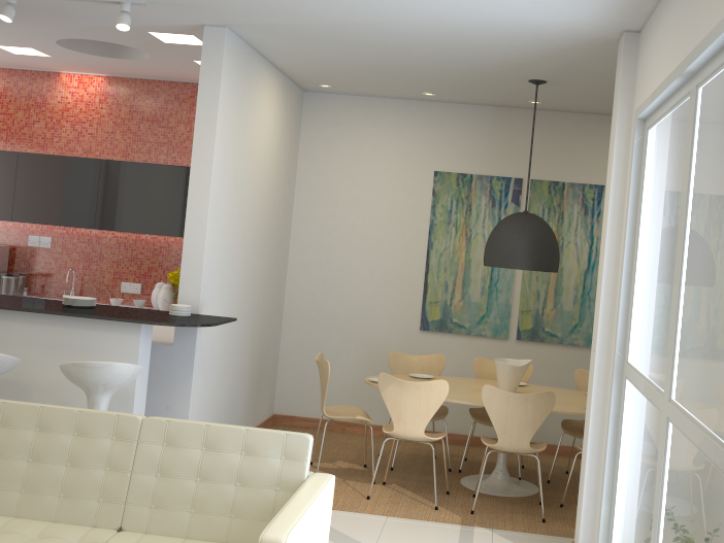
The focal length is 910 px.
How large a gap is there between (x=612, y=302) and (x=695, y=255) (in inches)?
69.9

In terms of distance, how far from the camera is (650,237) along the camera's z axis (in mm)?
4653

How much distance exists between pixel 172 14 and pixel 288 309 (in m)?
3.43

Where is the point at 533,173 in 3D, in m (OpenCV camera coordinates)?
(1.60, -0.91, 8.40)

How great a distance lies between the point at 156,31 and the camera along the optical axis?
6697 mm

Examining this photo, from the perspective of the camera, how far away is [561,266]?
8.36 meters

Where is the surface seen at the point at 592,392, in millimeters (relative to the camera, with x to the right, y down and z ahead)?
(1351, 707, 5308)

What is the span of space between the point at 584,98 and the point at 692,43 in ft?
13.4

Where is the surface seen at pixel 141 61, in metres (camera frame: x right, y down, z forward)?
(-1.92, -1.84, 8.03)

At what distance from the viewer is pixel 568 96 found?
299 inches

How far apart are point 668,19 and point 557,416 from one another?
490 cm

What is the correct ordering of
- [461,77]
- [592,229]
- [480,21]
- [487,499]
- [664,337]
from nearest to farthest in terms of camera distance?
[664,337]
[480,21]
[487,499]
[461,77]
[592,229]

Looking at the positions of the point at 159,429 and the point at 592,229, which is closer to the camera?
the point at 159,429

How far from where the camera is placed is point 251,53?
688 centimetres

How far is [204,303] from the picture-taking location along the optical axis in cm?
642

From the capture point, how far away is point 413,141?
28.1 ft

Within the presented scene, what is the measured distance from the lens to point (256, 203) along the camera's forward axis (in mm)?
7451

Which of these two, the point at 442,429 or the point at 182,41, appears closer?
the point at 182,41

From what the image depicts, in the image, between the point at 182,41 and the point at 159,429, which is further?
the point at 182,41

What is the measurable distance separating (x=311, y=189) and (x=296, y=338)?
1429 millimetres

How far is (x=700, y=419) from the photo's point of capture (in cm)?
322

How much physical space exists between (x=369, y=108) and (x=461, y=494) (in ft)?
12.2

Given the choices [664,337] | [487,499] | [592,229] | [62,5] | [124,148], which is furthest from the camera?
[124,148]
